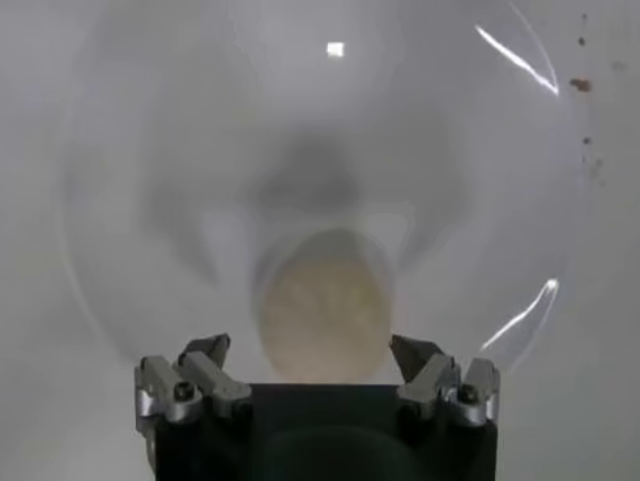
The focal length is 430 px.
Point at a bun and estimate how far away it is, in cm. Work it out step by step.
Pixel: (323, 307)
Edge pixels: (259, 321), (389, 321)
Span in pixels = 389 - 259 = 130 px
Physical span ~ 8.4 cm
Depth = focal length * physical span / span in pixels = 430 * 8.4 / 130 = 27.8 cm
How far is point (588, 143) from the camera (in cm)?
29.4
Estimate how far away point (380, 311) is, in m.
0.28
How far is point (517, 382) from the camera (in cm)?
29.2
